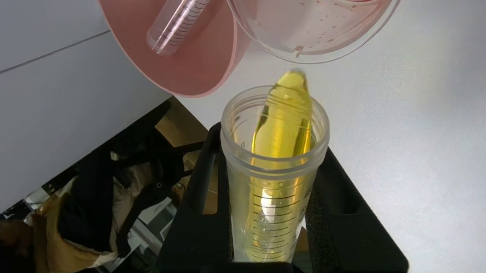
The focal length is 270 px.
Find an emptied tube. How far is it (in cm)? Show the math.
Location: (181, 20)
Endpoints: (163, 5), (192, 25)
Apparent size = √((192 − 163)² + (25 − 5)²) = 35 px
Actual size ≈ 2.9 cm
Depth = focal length × actual size / apparent size = 270 × 2.9 / 35 = 22.4 cm
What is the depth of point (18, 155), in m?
0.464
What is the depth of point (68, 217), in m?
0.931
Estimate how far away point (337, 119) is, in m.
0.265
